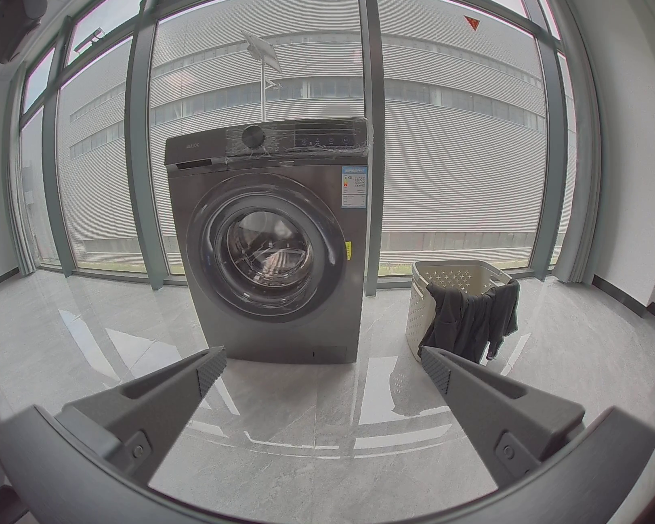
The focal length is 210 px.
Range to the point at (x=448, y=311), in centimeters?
About 58.7 centimeters from the camera.
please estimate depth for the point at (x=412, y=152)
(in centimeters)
105.8 centimeters, roughly.
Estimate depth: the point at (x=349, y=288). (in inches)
24.9 inches, roughly.
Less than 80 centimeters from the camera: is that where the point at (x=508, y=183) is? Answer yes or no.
no
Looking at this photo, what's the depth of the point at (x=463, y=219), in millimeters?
It's 1222 millimeters away.
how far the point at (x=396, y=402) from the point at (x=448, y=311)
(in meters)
About 0.347 meters, straight-line.
